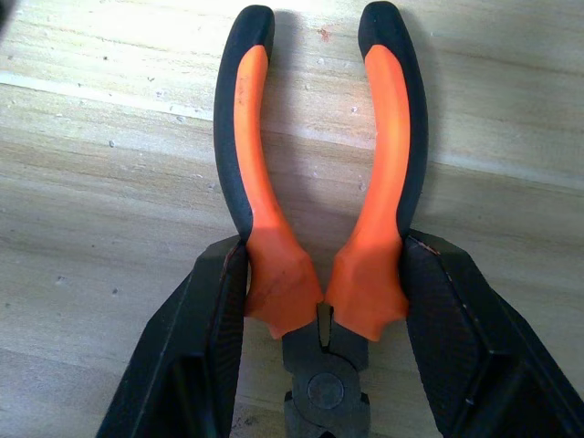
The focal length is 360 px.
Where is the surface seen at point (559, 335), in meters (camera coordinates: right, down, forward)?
(0.081, 0.035, 0.106)

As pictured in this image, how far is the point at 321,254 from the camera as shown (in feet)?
0.356

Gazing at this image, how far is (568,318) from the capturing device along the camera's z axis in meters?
0.107

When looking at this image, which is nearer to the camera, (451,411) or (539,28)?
(451,411)

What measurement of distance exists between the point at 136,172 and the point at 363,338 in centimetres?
8.2

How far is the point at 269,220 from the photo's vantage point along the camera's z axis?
89 mm

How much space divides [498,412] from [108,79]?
0.132 m

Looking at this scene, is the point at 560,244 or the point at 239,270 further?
the point at 560,244

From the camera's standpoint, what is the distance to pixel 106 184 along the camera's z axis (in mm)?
110

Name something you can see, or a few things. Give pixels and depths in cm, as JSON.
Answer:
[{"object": "pliers", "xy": [276, 252], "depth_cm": 8.8}]

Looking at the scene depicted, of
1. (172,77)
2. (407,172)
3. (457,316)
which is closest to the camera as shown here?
(457,316)

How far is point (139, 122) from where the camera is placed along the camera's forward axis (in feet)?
0.369

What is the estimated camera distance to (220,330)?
66 millimetres

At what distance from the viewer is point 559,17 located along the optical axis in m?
0.114

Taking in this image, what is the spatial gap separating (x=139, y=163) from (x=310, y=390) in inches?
3.21

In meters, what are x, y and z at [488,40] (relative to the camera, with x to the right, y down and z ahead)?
(0.064, -0.056, 0.113)

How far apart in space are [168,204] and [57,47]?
0.211 feet

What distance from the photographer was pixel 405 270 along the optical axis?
91 mm
